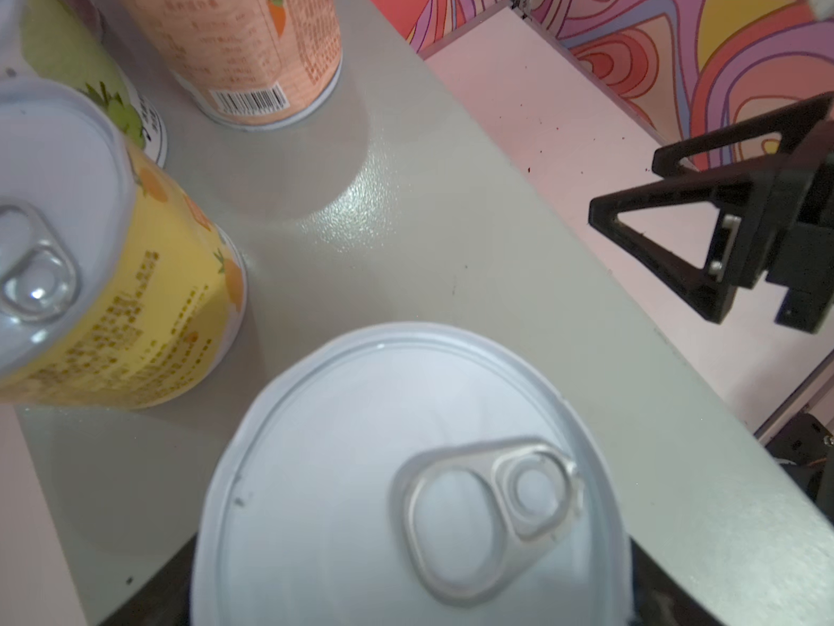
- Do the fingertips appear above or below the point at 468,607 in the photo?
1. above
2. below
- 1. above
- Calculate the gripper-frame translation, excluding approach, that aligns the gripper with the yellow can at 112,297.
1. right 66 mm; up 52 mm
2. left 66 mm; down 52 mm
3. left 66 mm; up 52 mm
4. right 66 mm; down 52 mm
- 3. left 66 mm; up 52 mm
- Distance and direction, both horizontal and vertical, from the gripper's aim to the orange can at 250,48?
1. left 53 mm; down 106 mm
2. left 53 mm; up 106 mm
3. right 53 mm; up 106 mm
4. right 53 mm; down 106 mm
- 2. left 53 mm; up 106 mm
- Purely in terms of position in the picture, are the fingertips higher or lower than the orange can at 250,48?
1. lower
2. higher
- 1. lower
